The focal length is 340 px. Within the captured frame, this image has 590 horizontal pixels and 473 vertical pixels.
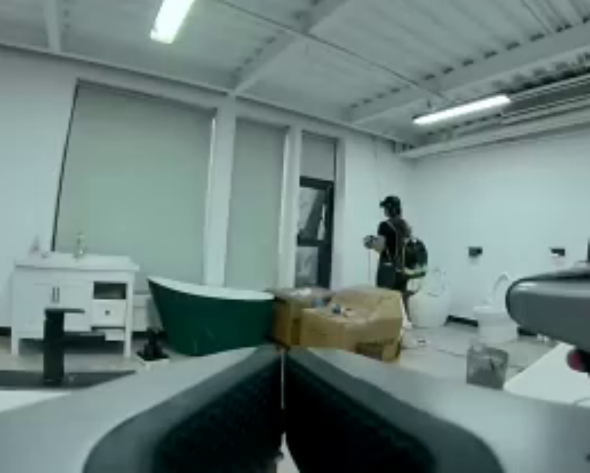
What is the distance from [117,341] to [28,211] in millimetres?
1479

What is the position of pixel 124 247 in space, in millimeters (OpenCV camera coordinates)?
(-1739, 156, 3345)

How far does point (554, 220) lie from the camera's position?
3.58m

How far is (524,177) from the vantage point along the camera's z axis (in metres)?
3.88

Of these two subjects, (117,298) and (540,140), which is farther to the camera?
(540,140)

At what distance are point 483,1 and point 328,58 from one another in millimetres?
1536

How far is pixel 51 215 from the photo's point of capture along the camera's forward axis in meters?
2.87

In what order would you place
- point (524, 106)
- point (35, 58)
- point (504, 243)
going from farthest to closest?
1. point (504, 243)
2. point (524, 106)
3. point (35, 58)

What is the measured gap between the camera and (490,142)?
4245mm

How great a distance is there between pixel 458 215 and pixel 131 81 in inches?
179.10

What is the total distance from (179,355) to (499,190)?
4.22 meters

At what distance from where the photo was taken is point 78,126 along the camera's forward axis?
118.73 inches

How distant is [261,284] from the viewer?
165.89 inches

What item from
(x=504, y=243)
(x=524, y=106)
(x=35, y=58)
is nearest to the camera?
(x=35, y=58)

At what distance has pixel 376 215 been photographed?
4993 millimetres

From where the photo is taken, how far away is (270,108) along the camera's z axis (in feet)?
13.52

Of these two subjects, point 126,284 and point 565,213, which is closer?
point 126,284

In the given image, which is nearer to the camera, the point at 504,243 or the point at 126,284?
the point at 126,284

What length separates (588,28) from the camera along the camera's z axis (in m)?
1.97

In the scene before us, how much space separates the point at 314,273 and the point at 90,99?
3563mm

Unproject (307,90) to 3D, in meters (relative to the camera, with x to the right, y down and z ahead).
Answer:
(0.163, -1.744, 3.885)

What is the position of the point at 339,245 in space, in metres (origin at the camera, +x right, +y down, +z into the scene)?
(0.601, 0.130, 4.685)

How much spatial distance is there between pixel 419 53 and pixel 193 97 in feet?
8.08
